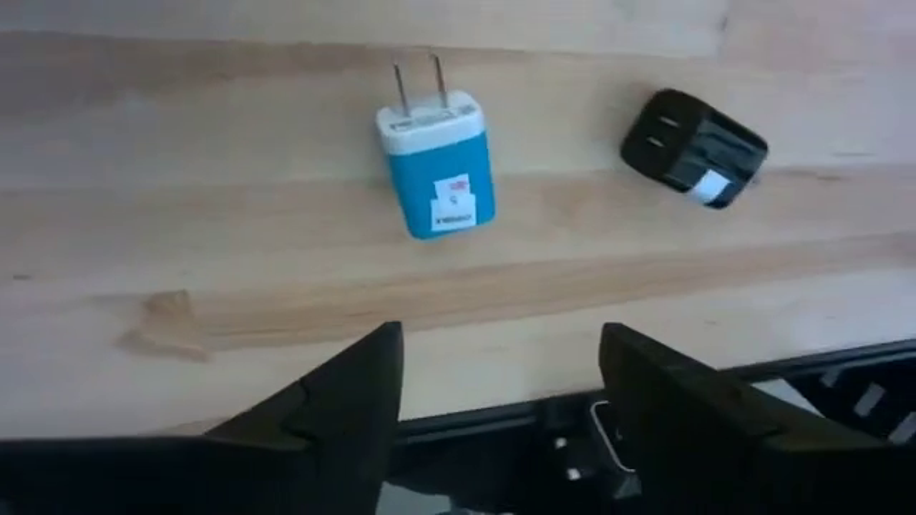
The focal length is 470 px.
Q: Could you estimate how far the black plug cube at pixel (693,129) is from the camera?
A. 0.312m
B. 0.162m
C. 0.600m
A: B
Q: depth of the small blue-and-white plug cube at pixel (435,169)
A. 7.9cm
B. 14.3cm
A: B
